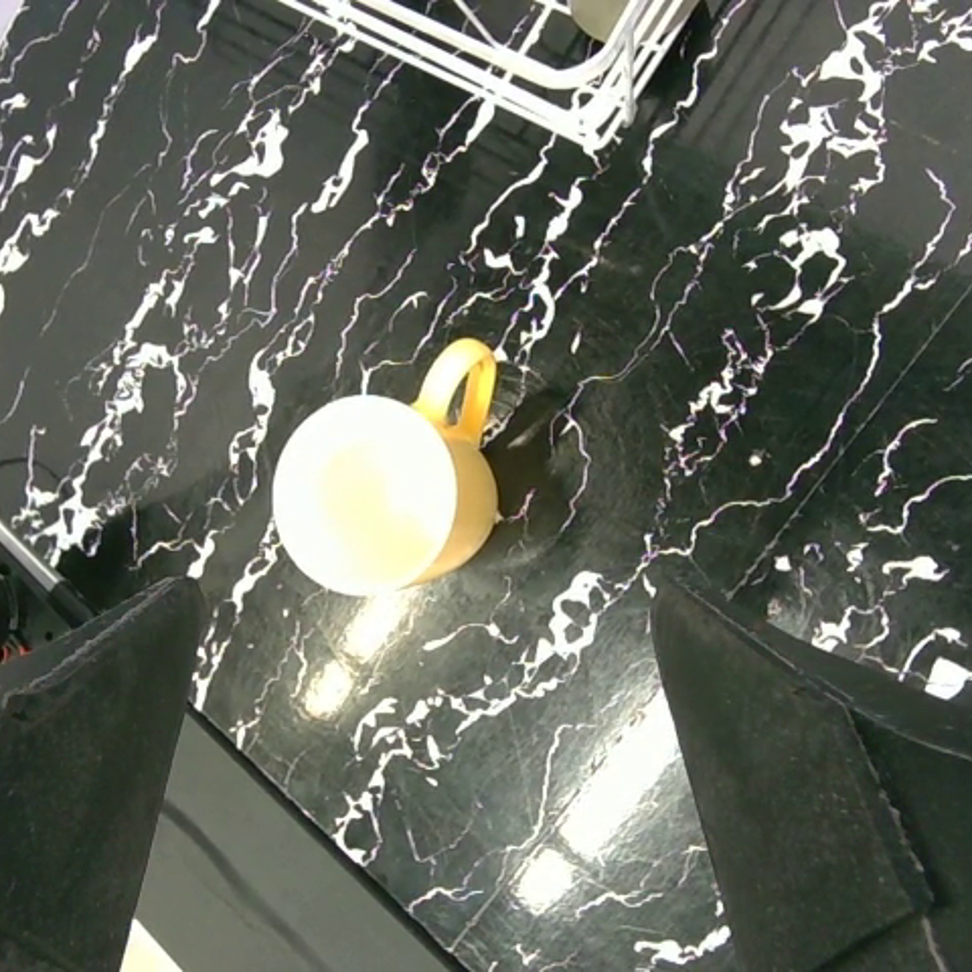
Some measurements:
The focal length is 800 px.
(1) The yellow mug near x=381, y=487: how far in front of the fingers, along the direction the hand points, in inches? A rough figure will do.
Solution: 5 inches
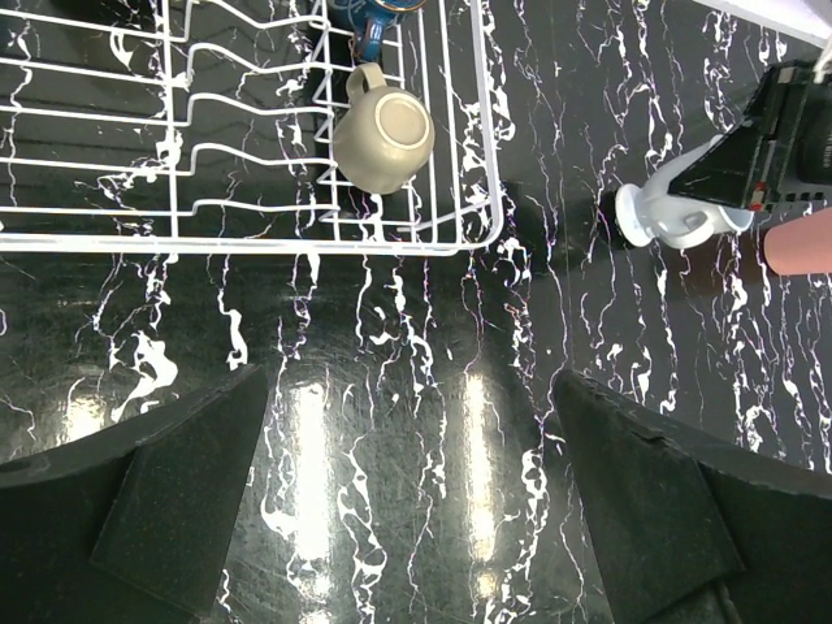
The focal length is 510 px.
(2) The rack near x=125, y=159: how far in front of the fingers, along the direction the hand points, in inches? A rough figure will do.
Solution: 9 inches
